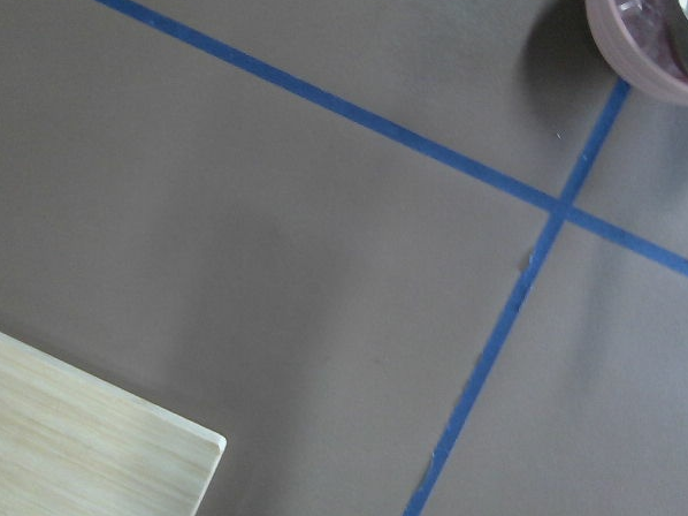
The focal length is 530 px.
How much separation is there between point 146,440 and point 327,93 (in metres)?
0.25

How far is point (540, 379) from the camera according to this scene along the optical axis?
0.34 m

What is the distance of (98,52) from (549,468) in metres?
0.40

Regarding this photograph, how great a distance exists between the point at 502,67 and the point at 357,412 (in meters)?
0.24

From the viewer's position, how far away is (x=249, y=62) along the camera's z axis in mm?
343

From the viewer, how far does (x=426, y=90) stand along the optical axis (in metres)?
0.34

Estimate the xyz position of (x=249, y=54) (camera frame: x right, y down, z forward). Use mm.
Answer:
(-61, -131, 343)

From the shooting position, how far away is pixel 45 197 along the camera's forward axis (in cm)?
34.6

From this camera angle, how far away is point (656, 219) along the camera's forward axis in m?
0.34

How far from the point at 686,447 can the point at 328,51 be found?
0.35 m

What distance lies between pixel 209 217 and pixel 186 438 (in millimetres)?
142

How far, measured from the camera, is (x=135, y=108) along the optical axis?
1.130 feet

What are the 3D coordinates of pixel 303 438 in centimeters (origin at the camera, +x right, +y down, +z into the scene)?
(-2.7, 11.8, 34.7)

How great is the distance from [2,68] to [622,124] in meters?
0.40

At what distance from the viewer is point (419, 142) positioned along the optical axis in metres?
0.34

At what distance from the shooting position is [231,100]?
13.52 inches

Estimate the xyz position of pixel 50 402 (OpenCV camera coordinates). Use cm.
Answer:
(-18.6, 9.2, 33.8)

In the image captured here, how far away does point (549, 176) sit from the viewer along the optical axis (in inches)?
13.46
